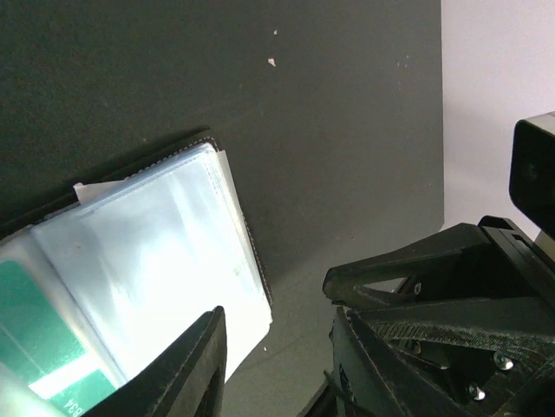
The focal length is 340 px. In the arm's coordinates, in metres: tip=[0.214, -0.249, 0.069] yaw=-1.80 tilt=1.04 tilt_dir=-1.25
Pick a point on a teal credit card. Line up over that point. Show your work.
Teal credit card: at (41, 349)
Where the gripper would land: (160, 300)
Gap right in the image ~ -0.040 m
Gap up in the image ~ -0.006 m
Image right, in the arm's axes = (cos(yaw), sin(yaw)) = (cos(-1.80), sin(-1.80)) = (-0.227, -0.974)
Image up, in the arm's axes = (-sin(yaw), cos(yaw)) = (0.974, -0.227)
Move = gap right * image right + gap up * image up = -0.040 * (-0.227, -0.974) + (-0.006) * (0.974, -0.227) = (0.003, 0.040) m
Goal = tip + move = (0.214, -0.249) + (0.003, 0.040) = (0.217, -0.209) m
Distance to move = sqrt(0.003**2 + 0.040**2) = 0.040 m
Lined up before the move (within 0.02 m)? 0.040 >= 0.02, so no
